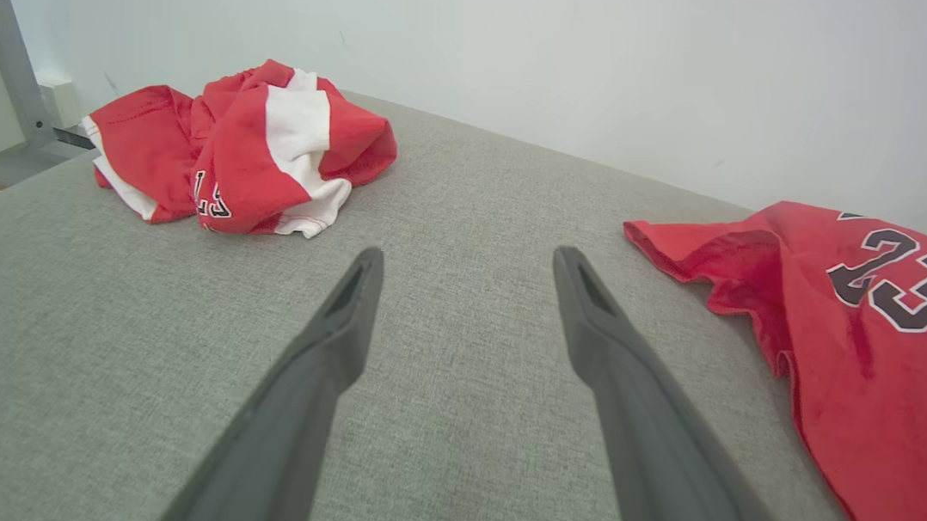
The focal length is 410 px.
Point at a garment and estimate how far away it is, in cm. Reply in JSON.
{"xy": [247, 156], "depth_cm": 23.7}
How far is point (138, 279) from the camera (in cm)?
21.6
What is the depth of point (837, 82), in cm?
51.8
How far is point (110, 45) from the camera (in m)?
0.69
